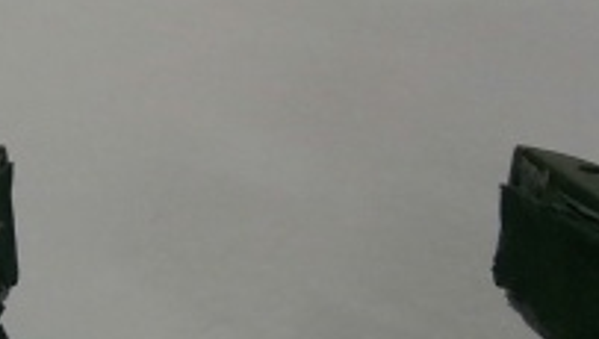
Between the spot at pixel (98,296) and the spot at pixel (210,22), the greater distance from the camera belongs to the spot at pixel (210,22).
Looking at the spot at pixel (87,81) and the spot at pixel (57,287), what sits nearer the lens is the spot at pixel (57,287).
The Euclidean distance from the spot at pixel (98,296) to the spot at pixel (210,22) measures 10.0 cm.
Measured from the camera, the spot at pixel (228,275) is 17.3 cm away.
